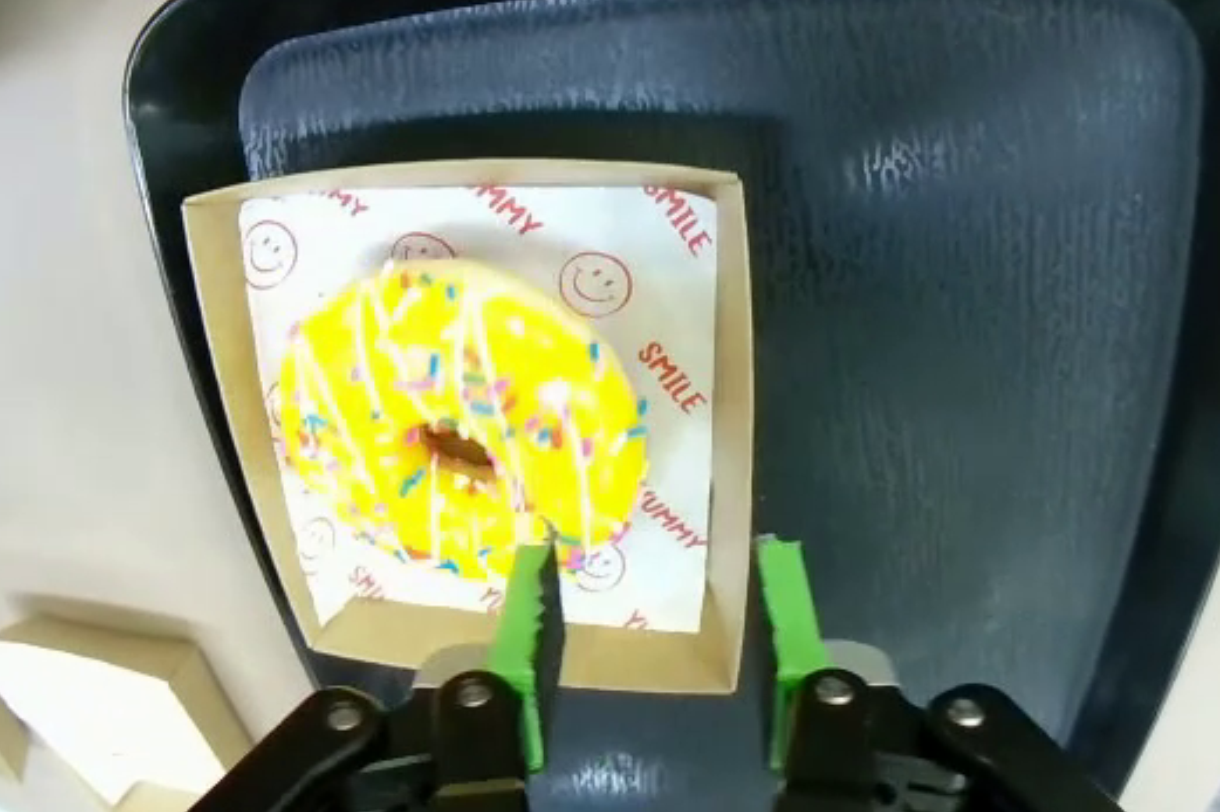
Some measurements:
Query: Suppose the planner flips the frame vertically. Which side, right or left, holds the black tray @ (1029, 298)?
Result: right
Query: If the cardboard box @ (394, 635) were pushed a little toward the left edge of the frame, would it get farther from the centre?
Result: yes
